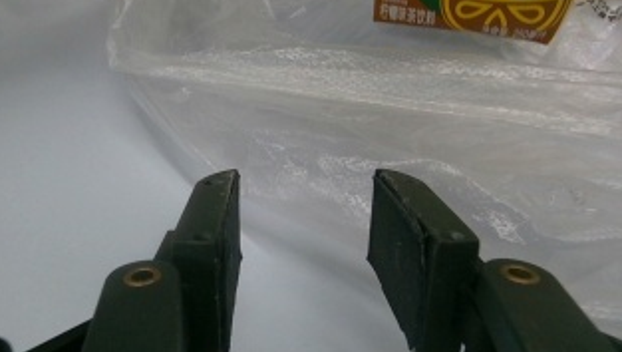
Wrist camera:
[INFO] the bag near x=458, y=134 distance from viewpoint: 16.2 centimetres.
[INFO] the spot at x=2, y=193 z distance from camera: 17.9 centimetres.
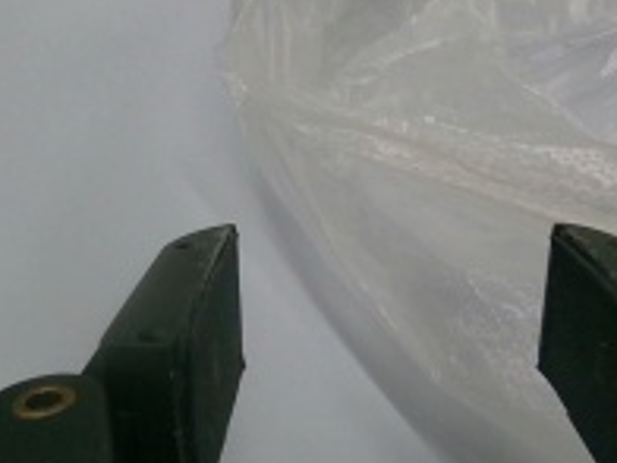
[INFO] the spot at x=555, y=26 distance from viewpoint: 18.9 centimetres.
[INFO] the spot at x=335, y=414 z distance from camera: 14.6 centimetres.
